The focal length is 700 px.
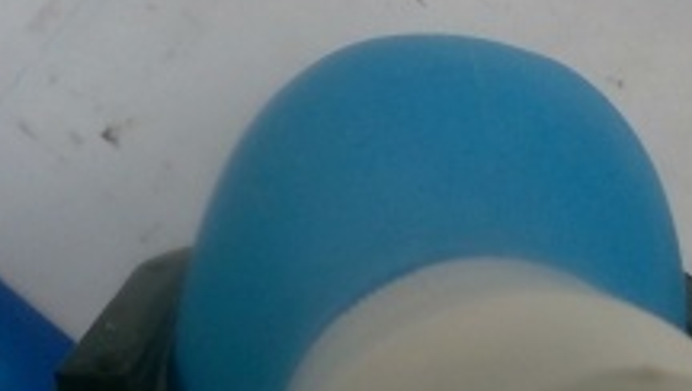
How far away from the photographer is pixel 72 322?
28.1 centimetres

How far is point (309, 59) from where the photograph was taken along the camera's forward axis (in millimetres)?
278

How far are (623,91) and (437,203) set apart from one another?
24.2 cm

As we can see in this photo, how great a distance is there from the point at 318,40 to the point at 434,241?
0.217 meters

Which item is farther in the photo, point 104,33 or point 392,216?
point 104,33

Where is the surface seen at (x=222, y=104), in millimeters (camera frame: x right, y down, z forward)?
(-49, -36, 277)

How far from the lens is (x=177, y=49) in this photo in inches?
10.77

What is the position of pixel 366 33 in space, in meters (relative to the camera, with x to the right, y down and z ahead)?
(0.008, -0.063, 0.278)

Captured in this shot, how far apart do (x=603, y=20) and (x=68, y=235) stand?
0.231 m

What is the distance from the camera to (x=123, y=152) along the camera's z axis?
0.276m

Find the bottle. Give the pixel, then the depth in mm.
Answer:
(424, 200), 75 mm

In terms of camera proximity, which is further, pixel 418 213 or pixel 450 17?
pixel 450 17

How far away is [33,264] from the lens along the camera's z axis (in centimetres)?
27.8

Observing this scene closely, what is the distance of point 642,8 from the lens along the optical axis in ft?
0.937

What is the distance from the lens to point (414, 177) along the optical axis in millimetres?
77

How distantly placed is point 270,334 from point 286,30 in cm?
21.7

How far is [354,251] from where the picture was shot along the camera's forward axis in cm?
7.3
